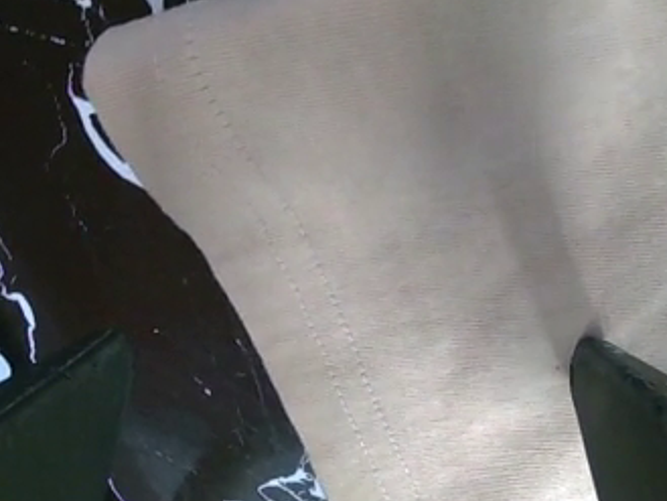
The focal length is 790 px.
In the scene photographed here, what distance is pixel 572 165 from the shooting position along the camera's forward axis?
0.128 m

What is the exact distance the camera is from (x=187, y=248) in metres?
0.169

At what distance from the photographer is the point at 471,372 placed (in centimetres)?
15.6

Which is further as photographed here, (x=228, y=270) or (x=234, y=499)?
(x=234, y=499)

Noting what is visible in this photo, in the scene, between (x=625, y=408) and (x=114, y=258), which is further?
(x=114, y=258)

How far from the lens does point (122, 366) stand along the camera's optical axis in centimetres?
14.8

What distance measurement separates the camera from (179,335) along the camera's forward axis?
0.183 m

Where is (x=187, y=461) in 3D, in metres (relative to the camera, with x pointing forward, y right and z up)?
(0.205, -0.038, -0.054)

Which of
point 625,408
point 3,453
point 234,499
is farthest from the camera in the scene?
point 234,499

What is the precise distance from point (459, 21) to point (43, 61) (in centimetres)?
8.5

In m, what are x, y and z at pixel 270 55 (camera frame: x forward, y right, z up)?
(0.132, -0.010, 0.032)

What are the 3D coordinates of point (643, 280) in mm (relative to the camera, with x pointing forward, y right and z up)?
(135, 54, -5)

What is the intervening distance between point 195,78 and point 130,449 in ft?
0.371

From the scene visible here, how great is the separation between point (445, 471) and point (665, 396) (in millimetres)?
68

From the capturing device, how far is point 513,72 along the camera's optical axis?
0.122 meters

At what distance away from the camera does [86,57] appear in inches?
5.93

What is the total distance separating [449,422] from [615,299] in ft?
0.147

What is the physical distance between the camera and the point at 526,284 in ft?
0.469

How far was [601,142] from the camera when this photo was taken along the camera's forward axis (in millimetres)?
125

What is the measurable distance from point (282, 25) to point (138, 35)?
0.029 m

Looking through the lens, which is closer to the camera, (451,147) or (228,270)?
(451,147)

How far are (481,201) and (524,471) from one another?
62 millimetres

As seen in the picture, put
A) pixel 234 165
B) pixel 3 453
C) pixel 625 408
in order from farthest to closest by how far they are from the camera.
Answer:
pixel 234 165, pixel 625 408, pixel 3 453
